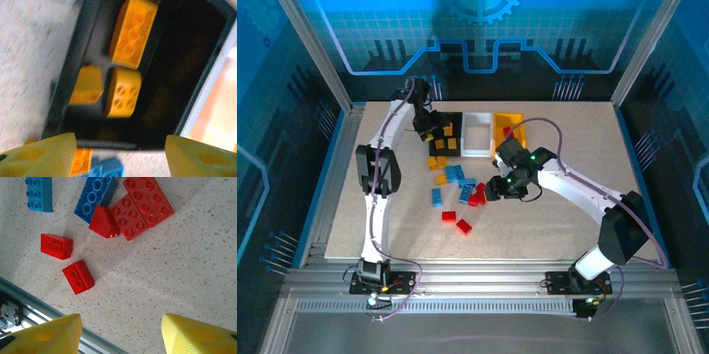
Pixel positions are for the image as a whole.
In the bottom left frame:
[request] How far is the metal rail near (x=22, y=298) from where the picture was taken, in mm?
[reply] 342 millimeters from the camera.
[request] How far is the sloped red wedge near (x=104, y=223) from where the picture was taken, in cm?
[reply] Looks like 17.7 centimeters.
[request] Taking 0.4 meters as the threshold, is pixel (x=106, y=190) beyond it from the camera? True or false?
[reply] false
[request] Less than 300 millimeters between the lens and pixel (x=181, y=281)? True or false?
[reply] true
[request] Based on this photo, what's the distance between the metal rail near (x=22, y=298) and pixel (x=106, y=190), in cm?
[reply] About 32.2 centimeters apart.
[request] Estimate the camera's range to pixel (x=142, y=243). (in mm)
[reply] 198 millimeters.
